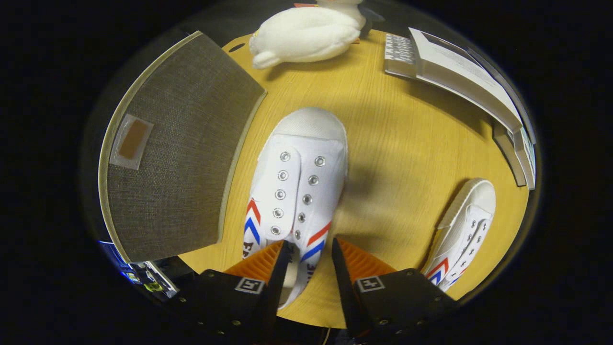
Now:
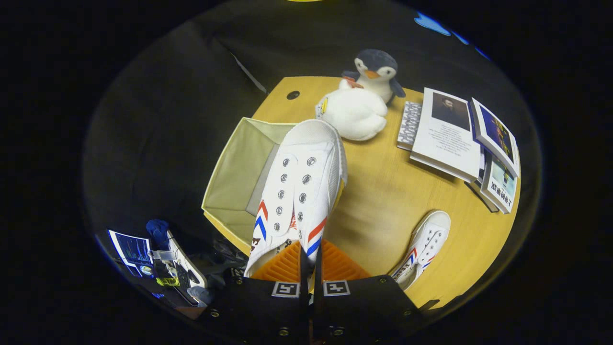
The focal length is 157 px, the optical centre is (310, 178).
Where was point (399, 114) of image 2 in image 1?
[380, 45]
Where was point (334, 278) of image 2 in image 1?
on the gripper
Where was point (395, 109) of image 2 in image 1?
[372, 42]
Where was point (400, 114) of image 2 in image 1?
[381, 45]
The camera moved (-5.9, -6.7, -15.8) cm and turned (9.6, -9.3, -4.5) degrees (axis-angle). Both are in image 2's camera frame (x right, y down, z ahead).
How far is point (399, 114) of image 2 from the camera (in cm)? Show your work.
Match in image 1: (380, 45)
Lens distortion: too large to triangulate
Depth by eye ≈ 38.3 cm
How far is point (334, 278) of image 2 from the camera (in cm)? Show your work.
Match in image 1: it moves with the camera, so can't triangulate
Depth by eye ≈ 7.7 cm
